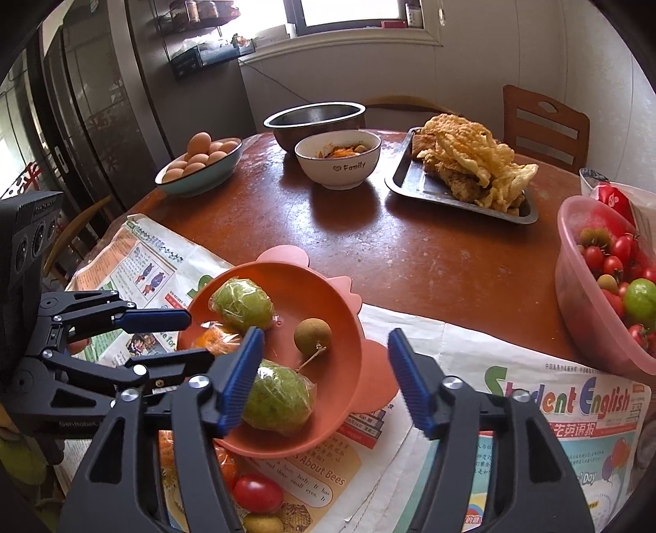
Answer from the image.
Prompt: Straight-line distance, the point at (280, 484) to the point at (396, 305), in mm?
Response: 161 mm

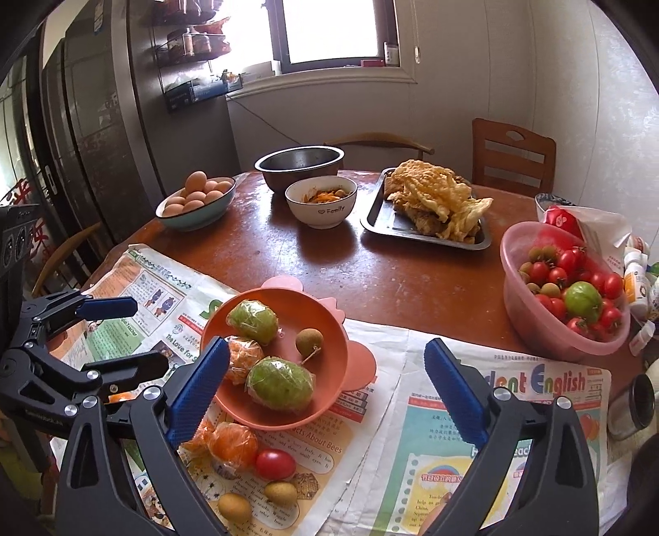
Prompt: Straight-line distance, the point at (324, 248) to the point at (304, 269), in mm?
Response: 50 mm

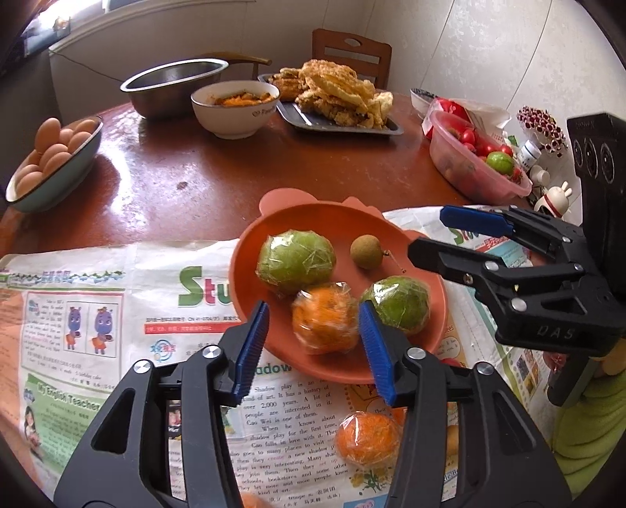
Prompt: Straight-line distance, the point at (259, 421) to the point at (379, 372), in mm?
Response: 91 mm

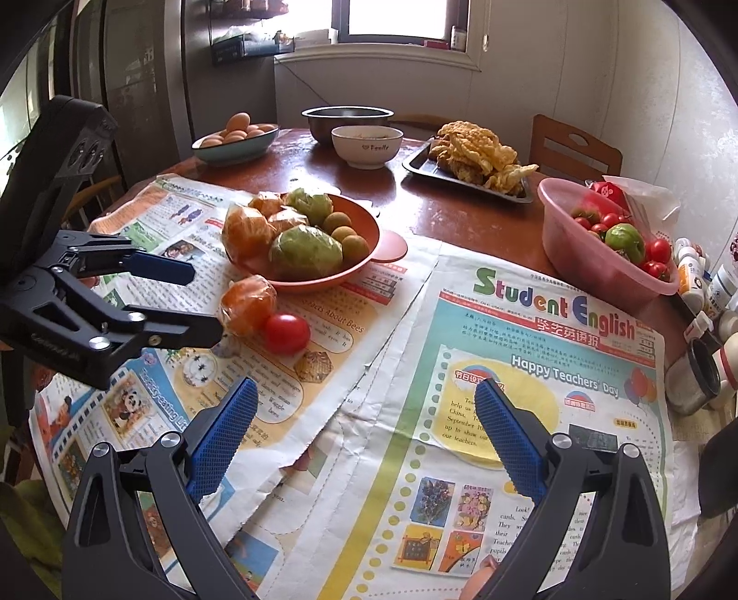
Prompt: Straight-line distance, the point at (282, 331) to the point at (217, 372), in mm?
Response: 56 mm

